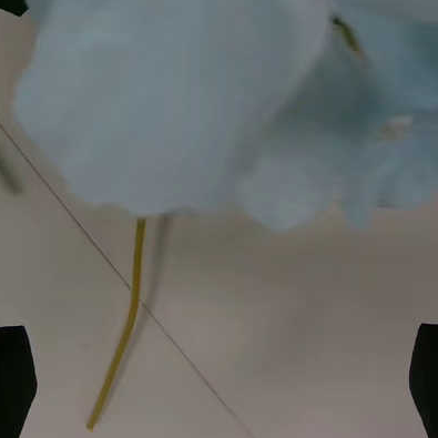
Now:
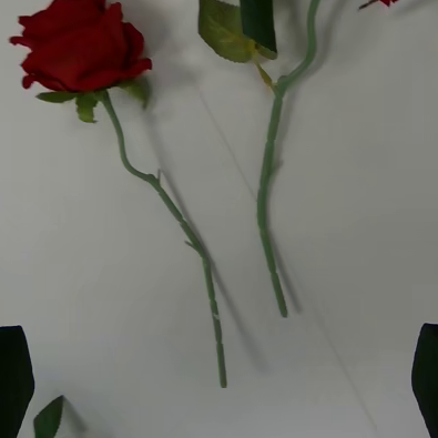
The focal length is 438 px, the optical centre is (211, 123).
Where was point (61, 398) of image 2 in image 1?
out of view
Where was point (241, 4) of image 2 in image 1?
out of view
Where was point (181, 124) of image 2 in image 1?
out of view
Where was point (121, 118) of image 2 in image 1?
out of view
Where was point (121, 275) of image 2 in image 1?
out of view
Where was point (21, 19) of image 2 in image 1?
out of view
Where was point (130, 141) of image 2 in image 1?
out of view
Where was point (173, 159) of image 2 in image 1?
out of view
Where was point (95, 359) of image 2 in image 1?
out of view
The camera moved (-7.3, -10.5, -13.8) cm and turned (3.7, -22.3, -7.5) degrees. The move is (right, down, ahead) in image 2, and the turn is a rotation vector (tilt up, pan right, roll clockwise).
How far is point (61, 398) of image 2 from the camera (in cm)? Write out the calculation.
Match in image 1: out of view, so can't triangulate
Depth by eye ~ 48.4 cm
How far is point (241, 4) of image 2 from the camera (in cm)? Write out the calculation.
Match in image 1: out of view, so can't triangulate
Depth by eye ~ 24.0 cm
